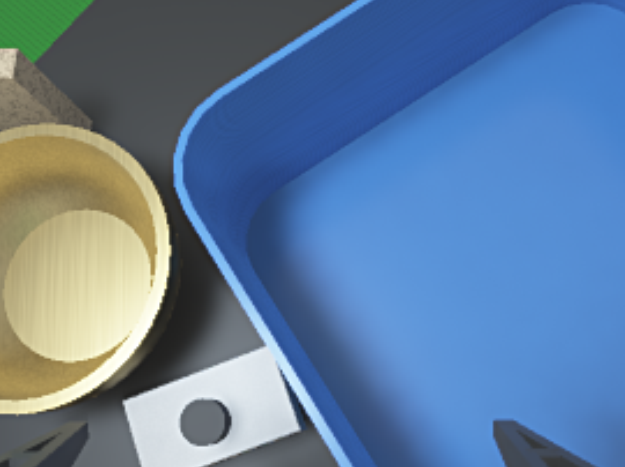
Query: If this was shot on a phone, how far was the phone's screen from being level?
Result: 19 degrees
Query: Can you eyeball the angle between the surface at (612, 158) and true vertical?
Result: 90 degrees
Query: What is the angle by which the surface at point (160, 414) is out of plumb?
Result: 90 degrees
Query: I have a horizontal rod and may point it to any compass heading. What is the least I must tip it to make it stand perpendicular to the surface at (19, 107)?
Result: 0 degrees
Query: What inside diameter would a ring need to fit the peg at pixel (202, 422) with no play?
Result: 1.7 cm
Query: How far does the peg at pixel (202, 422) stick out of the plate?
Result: 0.9 cm
